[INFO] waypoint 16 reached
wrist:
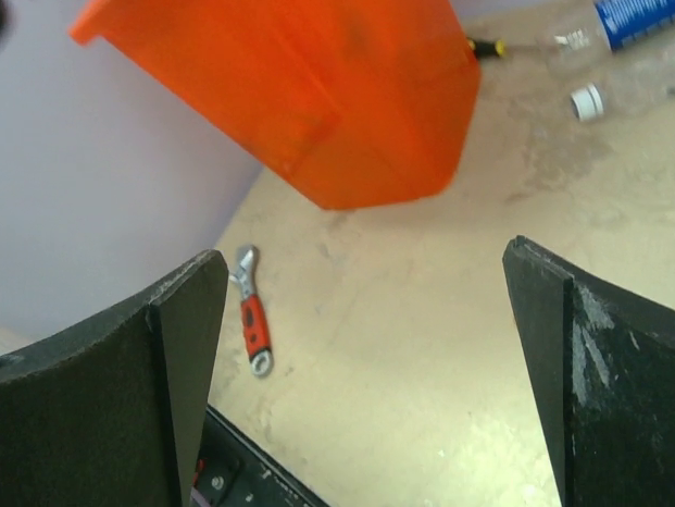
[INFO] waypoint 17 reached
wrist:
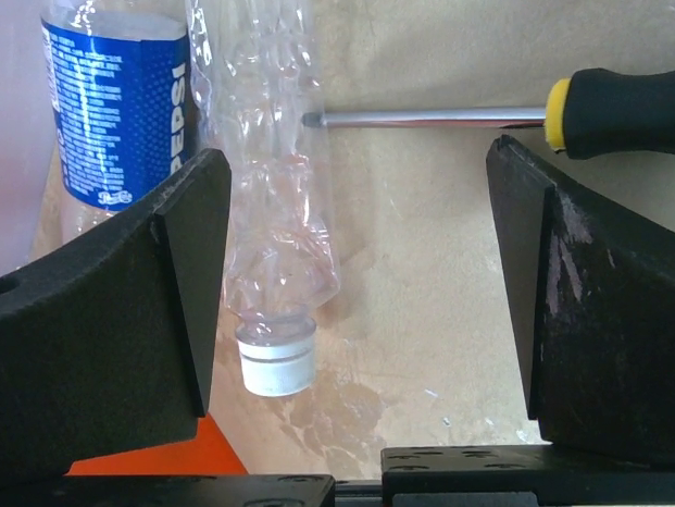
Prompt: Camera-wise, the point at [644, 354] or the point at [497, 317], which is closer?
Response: The point at [644, 354]

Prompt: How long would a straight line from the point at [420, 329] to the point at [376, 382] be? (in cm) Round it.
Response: ~3cm

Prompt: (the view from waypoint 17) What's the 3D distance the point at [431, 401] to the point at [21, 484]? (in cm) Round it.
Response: ~13cm

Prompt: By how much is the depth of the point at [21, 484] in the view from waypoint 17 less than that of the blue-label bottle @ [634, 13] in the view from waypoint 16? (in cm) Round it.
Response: 34cm

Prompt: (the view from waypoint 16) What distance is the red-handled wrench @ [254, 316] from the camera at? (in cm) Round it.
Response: ~52cm

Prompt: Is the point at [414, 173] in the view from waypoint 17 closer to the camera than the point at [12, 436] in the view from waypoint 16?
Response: No

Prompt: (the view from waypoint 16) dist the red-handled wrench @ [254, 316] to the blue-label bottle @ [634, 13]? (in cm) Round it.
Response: ~47cm

